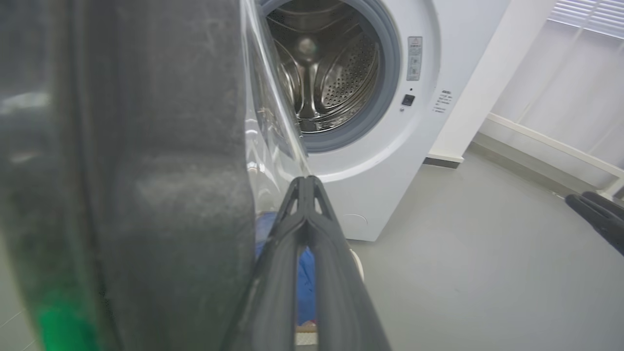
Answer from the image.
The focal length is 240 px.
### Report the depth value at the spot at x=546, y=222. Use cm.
108.9 centimeters

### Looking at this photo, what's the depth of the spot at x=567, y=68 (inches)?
53.5 inches

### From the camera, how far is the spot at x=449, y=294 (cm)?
70.0 centimeters

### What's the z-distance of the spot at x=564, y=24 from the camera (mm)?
1306 millimeters

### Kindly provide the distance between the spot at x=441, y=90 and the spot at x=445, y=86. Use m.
0.010 meters

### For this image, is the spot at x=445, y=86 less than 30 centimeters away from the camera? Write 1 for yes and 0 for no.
0

